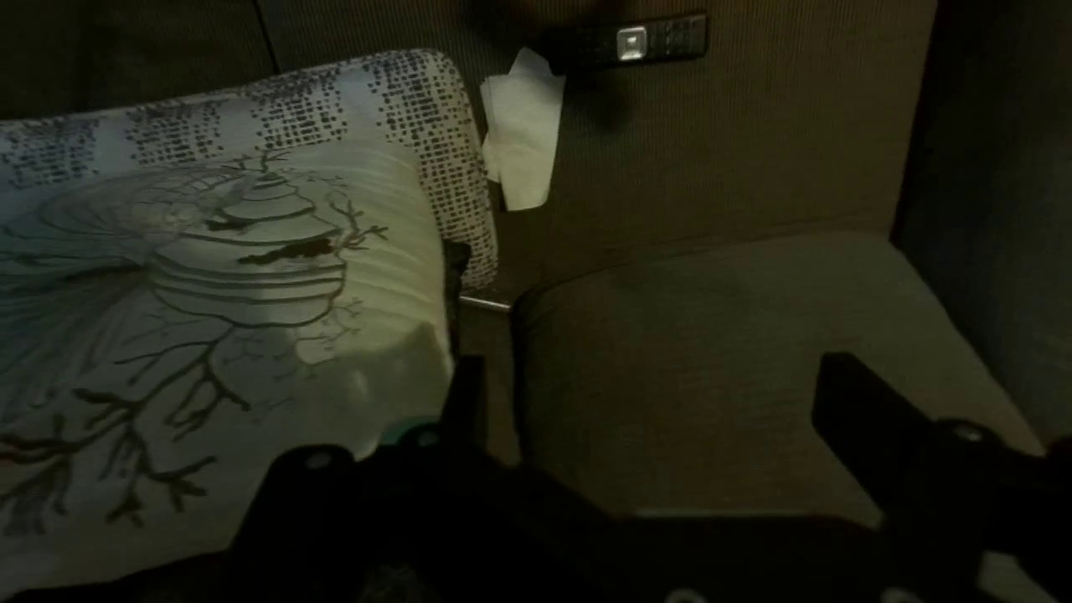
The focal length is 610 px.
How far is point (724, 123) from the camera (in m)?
0.809
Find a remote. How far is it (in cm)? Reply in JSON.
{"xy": [682, 36], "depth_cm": 74.4}
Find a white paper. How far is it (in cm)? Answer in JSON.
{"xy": [528, 134], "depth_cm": 77.3}
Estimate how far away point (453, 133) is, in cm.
64.0
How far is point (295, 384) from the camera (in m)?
0.324
